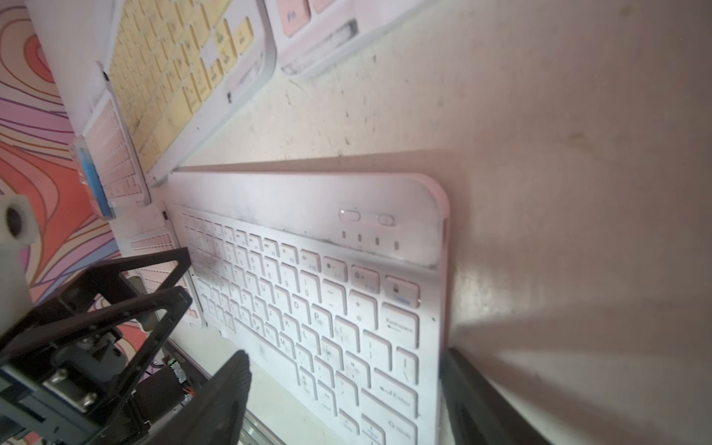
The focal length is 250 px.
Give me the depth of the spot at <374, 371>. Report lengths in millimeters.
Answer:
Roughly 117 millimeters
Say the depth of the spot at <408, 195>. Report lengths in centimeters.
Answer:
Roughly 8.6 centimeters
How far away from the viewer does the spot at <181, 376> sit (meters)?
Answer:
Roughly 0.400 meters
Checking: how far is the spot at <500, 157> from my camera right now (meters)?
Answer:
Roughly 0.074 meters
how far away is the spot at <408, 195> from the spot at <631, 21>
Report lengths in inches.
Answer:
Roughly 2.4 inches
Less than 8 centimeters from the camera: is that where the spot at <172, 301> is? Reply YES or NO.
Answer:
NO
